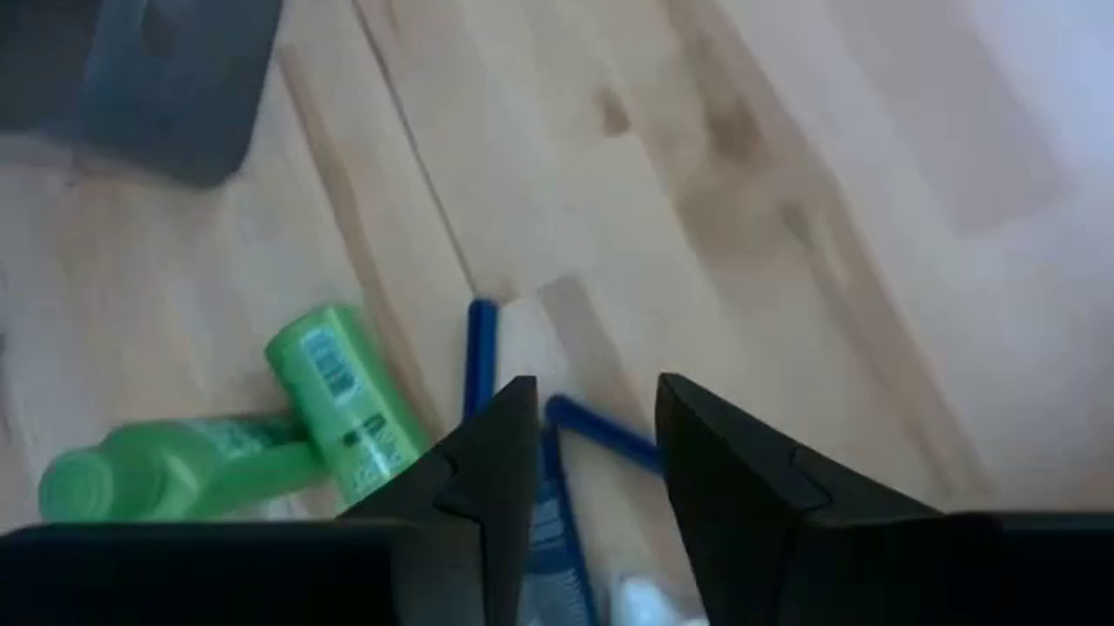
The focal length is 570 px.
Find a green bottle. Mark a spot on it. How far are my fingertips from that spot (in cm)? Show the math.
Where the fingertips would meet: at (608, 404), depth ≈ 10.9 cm
Green bottle: at (176, 470), depth ≈ 16.0 cm
Ahead = object depth - fingertip depth = 16.0 - 10.9 = 5.1 cm
Right of the fingertips ≈ -11.8 cm
Down from the fingertips ≈ 2.8 cm
Straight-line distance = √(ahead² + right² + down²) = √(5.1² + (-11.8)² + 2.8²) = 13.2 cm
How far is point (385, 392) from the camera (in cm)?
21.3
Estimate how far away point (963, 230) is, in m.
0.205
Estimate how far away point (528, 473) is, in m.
0.087
